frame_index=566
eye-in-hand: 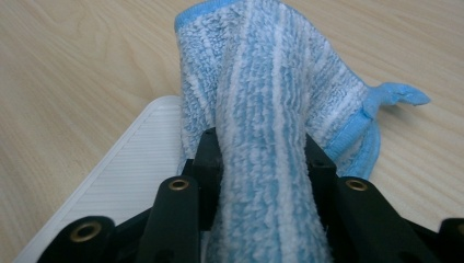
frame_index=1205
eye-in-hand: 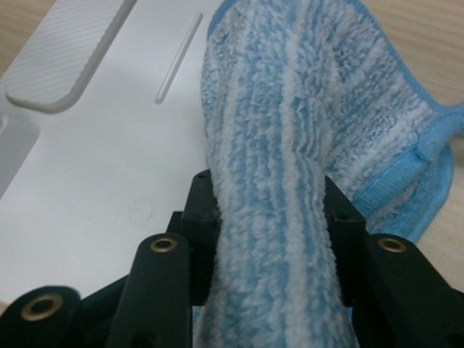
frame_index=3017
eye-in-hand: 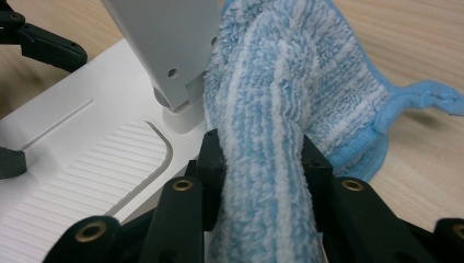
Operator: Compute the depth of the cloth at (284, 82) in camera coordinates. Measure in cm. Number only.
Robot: 8.6
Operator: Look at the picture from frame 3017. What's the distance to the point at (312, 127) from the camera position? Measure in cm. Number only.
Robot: 10.8
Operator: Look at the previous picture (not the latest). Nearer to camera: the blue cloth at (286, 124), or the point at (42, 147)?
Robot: blue cloth at (286, 124)
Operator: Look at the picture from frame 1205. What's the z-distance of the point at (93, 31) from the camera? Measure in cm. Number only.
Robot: 18.2
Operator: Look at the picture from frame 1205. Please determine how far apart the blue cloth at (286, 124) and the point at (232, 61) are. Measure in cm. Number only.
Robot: 2.4
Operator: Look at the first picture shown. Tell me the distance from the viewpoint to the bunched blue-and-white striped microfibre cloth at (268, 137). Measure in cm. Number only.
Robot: 6.4
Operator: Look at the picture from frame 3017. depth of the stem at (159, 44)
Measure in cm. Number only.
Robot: 8.9
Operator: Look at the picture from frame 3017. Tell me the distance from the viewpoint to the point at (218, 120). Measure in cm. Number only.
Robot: 8.9
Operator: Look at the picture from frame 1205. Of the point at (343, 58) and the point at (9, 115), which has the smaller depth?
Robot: point at (343, 58)
